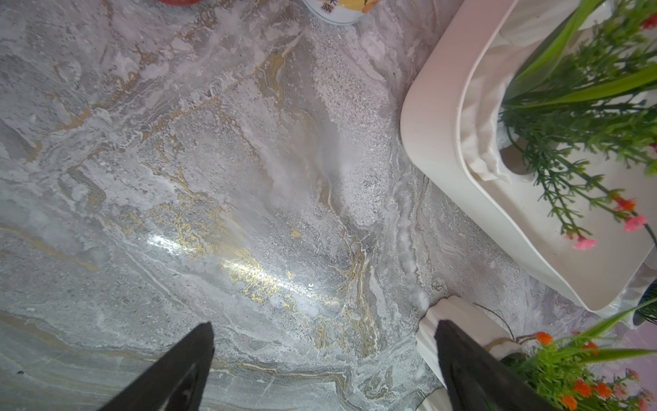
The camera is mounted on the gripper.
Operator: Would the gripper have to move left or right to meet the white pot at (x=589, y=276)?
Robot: right
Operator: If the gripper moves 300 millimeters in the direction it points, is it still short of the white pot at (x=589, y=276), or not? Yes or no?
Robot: No
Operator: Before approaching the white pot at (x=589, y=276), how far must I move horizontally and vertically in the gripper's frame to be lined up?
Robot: 344 millimeters to the right, 128 millimeters down
